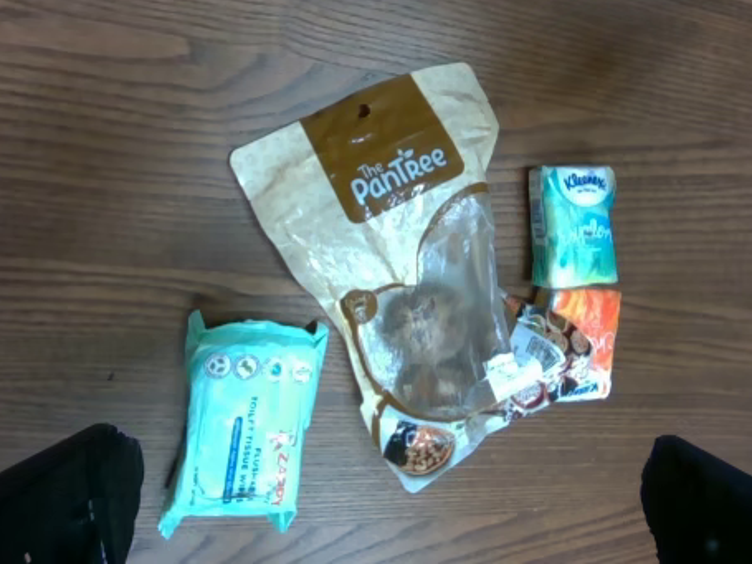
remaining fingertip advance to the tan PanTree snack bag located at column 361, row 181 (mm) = 206
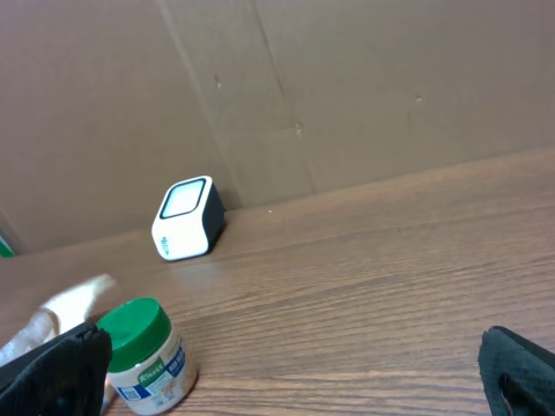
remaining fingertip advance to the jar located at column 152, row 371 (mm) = 150
